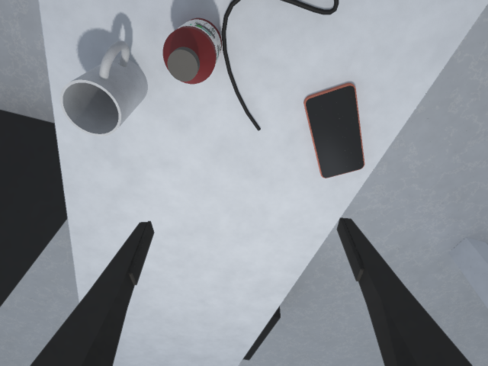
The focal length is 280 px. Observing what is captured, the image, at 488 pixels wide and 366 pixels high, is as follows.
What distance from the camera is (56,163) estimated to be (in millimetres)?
1349

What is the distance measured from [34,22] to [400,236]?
225.7cm

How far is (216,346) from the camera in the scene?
0.911m

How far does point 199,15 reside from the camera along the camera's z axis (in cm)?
34.9

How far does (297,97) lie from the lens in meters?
0.409

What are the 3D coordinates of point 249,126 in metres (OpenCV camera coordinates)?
(0.009, -0.090, 0.439)

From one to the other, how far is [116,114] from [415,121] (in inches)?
55.56

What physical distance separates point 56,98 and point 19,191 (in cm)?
95.7

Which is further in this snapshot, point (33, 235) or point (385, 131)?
point (33, 235)

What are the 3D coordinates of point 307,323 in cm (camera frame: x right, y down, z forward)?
(58.5, 129.3, 254.7)

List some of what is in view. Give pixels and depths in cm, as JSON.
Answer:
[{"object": "bottle", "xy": [192, 51], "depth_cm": 27.4}, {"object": "phone", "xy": [336, 130], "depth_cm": 43.0}, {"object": "mug", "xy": [95, 102], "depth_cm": 37.7}]

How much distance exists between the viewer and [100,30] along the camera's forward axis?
1.188 feet

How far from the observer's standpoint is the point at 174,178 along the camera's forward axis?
1.654 ft

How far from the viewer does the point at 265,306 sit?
29.85 inches

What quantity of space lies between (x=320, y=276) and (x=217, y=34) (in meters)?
2.076

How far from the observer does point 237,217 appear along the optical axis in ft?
1.834

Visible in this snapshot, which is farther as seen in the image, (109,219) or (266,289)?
(266,289)

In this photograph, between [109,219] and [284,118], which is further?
[109,219]
